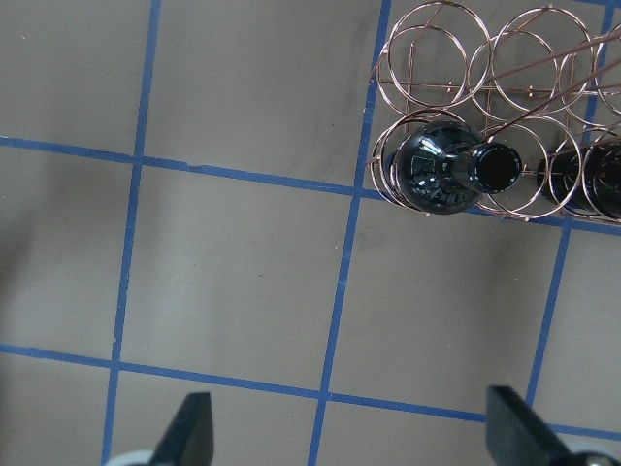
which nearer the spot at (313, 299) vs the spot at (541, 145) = spot at (541, 145)
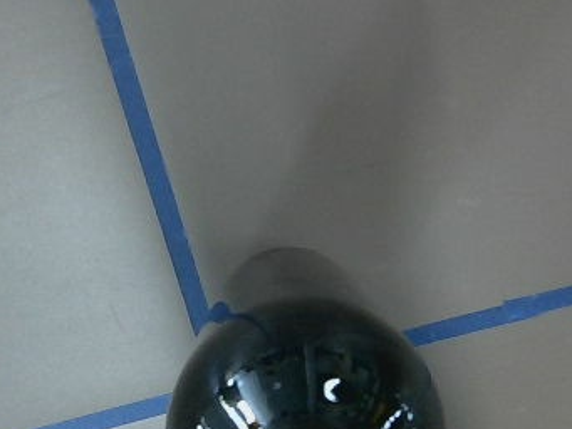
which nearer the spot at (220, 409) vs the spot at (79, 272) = spot at (220, 409)
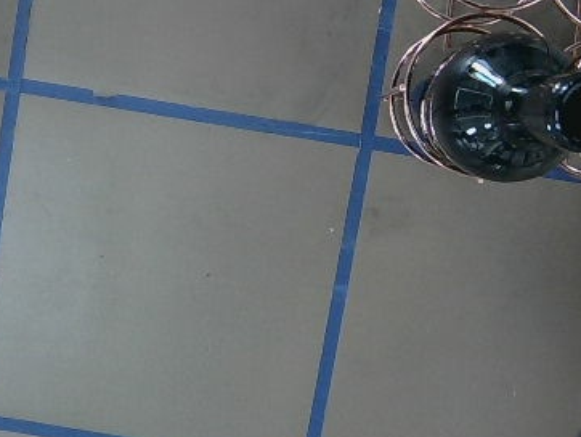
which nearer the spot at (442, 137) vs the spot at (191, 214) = spot at (442, 137)
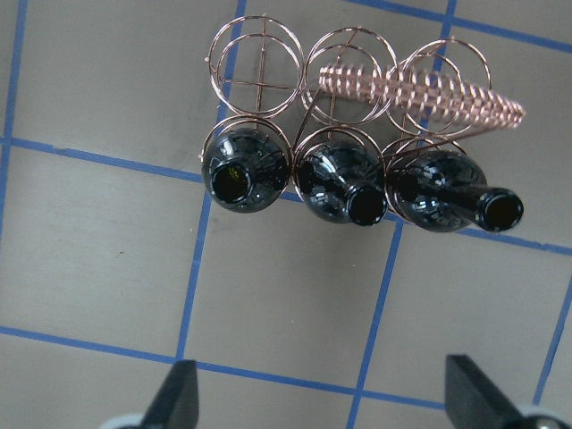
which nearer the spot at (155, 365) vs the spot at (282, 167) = spot at (282, 167)
